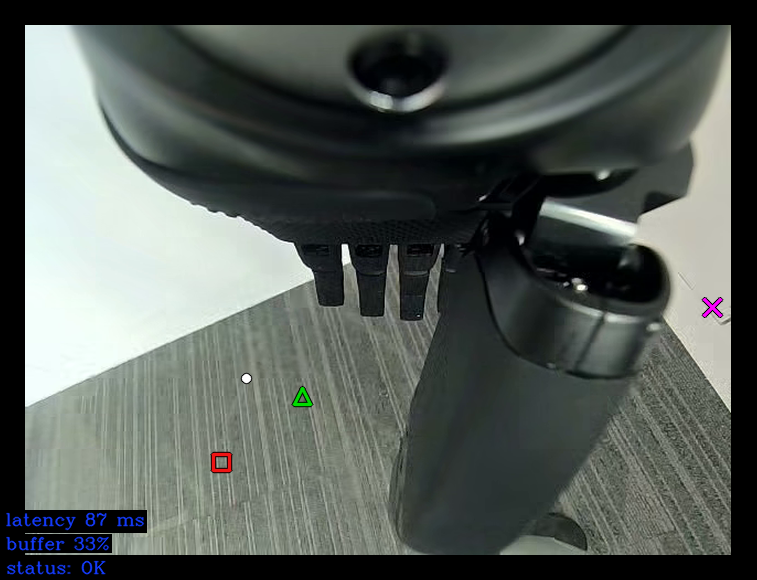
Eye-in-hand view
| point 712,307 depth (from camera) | 457 millimetres |
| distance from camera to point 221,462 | 651 millimetres |
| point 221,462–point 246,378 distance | 162 millimetres |
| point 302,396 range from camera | 653 millimetres |
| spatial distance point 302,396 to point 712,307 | 672 millimetres |
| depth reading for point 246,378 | 699 millimetres |
